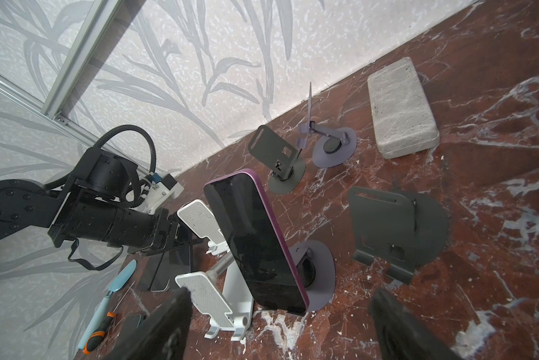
Input: How far is the phone stand @ (398, 221) from my fingertips, in centimetres?
Output: 13.4 cm.
Input: Is the purple-cased phone on the gripper's line, within 3 cm? Reply YES or NO.
Output: YES.
Input: What is the separation between the fingertips and the purple round-base stand @ (320, 289), in centimetres?
Output: 17.3 cm.
Input: 12 cm forward along the gripper axis — would that still leave it short of the purple-cased phone? Reply YES or NO.
Output: NO.
